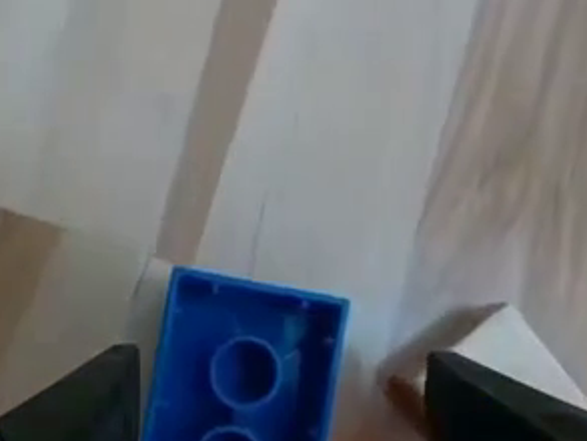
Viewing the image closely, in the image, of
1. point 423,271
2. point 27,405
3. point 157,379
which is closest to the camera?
point 27,405

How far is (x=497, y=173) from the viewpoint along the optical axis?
0.145 m

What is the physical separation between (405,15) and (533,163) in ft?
0.139

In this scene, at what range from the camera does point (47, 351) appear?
0.409 feet

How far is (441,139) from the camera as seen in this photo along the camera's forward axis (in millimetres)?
145

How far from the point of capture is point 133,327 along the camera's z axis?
0.420ft

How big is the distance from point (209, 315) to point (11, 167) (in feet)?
0.181

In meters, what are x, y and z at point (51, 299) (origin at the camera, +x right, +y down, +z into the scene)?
(-0.049, 0.016, 0.127)

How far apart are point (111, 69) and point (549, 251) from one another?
0.329ft

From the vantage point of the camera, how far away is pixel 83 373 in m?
0.088

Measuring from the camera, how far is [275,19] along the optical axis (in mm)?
145

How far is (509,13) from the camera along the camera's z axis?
15.2 cm

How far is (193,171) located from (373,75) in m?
0.044

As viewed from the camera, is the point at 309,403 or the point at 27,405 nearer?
the point at 27,405

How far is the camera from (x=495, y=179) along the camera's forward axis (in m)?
0.144

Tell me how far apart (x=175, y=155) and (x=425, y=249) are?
0.183 feet

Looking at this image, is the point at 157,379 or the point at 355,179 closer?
the point at 157,379

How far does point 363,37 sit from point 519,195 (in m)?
0.048

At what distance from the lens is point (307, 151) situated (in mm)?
140

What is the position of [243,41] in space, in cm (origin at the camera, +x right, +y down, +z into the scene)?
(-1.1, -3.8, 14.3)

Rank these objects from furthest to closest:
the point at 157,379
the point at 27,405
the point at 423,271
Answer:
the point at 423,271
the point at 157,379
the point at 27,405

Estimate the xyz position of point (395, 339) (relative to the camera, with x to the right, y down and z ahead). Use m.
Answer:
(0.020, 0.025, 0.135)

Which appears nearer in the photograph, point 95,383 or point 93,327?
point 95,383
